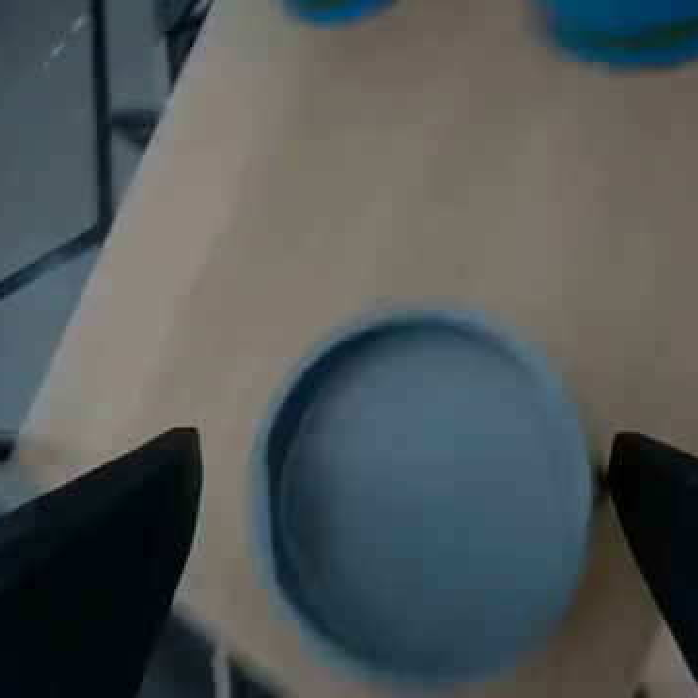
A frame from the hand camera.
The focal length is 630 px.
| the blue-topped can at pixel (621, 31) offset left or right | 4 centimeters right |
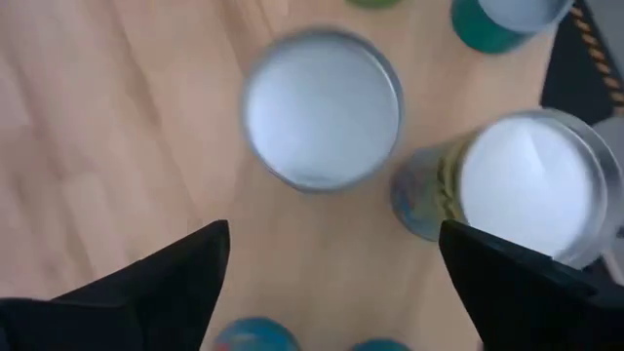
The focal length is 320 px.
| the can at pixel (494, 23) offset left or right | 11 centimeters right |
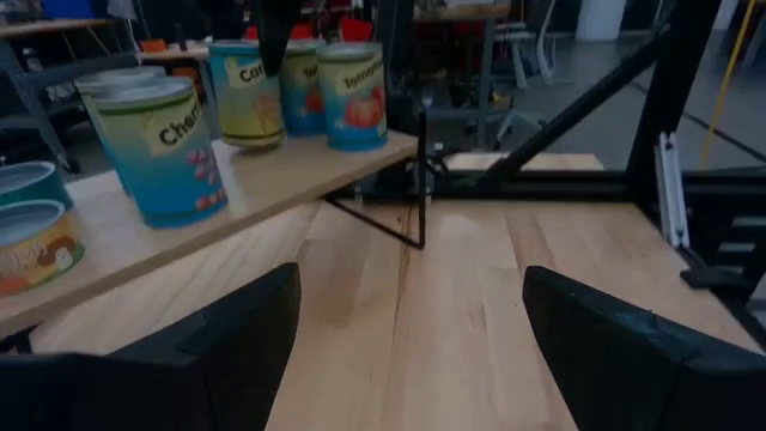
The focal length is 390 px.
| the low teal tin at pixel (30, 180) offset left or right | 30 centimeters left |
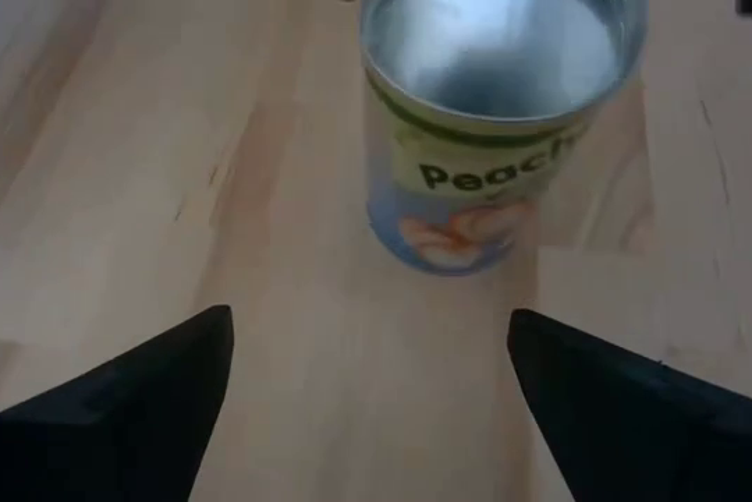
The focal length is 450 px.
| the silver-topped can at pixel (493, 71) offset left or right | 3 centimeters right |
